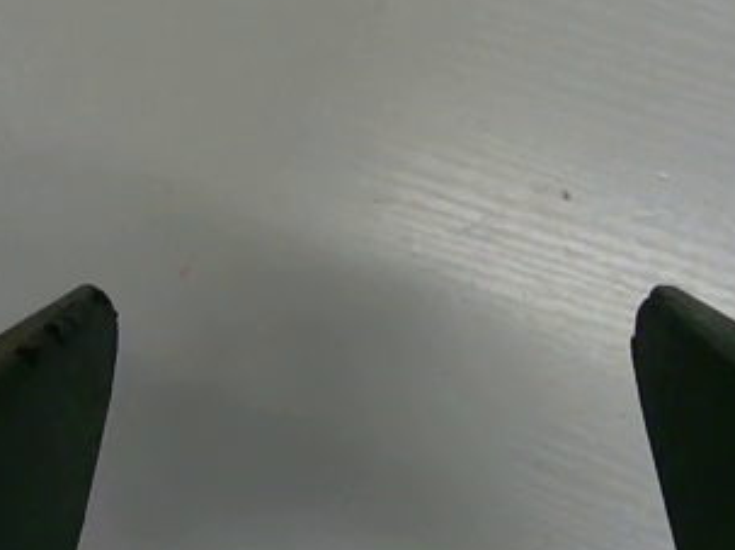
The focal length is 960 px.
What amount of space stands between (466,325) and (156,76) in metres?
0.117

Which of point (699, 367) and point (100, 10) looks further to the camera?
point (100, 10)

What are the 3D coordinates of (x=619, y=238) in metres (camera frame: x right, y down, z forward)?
(0.073, -0.011, 0.274)

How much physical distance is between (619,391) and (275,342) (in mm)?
99

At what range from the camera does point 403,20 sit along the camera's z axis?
0.276 metres

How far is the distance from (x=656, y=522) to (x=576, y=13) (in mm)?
147

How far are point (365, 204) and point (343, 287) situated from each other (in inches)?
0.97

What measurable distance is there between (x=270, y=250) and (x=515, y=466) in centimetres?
9.2

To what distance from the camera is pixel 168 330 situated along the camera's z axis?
28.0 cm

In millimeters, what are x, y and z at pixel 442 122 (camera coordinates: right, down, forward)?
(22, -45, 276)

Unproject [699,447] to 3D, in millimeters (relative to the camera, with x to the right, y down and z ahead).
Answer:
(41, 21, 120)

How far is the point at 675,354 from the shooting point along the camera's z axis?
12.9 centimetres

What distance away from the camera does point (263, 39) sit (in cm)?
27.8

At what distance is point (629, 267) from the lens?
274 mm

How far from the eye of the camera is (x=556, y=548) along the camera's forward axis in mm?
275

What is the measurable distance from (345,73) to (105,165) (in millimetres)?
76

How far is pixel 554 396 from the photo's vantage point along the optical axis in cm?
27.5

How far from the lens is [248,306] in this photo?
0.279 meters

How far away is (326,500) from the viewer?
0.912 feet
